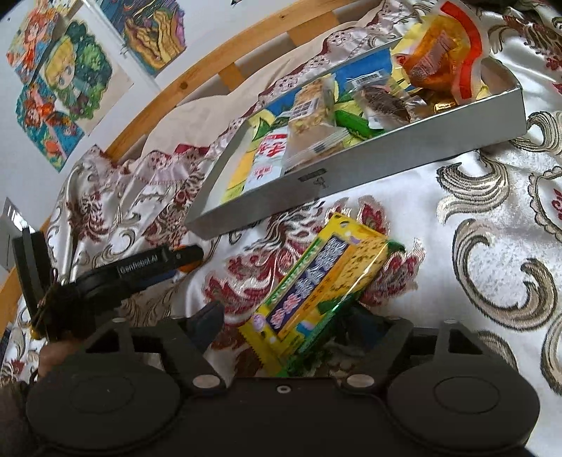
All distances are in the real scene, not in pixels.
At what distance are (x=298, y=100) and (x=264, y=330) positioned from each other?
0.712ft

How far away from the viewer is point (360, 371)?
0.198 ft

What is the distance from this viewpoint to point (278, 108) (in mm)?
398

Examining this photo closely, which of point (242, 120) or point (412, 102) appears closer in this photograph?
point (412, 102)

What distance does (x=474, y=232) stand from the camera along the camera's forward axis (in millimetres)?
119

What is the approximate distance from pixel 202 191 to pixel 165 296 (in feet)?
0.49

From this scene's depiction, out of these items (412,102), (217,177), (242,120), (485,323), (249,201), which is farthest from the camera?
(242,120)

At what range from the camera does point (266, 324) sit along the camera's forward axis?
0.16 metres

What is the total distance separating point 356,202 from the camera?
175mm

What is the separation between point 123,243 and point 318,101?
36.1cm

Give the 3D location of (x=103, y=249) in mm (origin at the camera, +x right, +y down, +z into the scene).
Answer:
(-384, 15, 460)

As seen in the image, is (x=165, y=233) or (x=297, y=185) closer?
(x=297, y=185)

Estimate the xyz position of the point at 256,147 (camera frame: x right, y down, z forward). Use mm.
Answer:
(-45, -153, 402)

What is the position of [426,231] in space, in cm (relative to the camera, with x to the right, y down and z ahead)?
(8.3, -0.6, 13.7)

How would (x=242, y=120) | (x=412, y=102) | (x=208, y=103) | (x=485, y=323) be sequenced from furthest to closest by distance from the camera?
1. (x=208, y=103)
2. (x=242, y=120)
3. (x=412, y=102)
4. (x=485, y=323)

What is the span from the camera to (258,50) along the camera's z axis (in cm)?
48.3

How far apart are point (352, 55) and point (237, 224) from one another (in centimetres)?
35.5

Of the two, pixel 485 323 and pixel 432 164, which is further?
pixel 432 164

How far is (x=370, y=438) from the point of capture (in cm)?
3.8

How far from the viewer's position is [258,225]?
0.26 m

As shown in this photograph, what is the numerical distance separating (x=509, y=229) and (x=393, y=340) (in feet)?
0.33

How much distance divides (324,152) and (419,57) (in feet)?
0.37

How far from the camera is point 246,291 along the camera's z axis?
0.20m
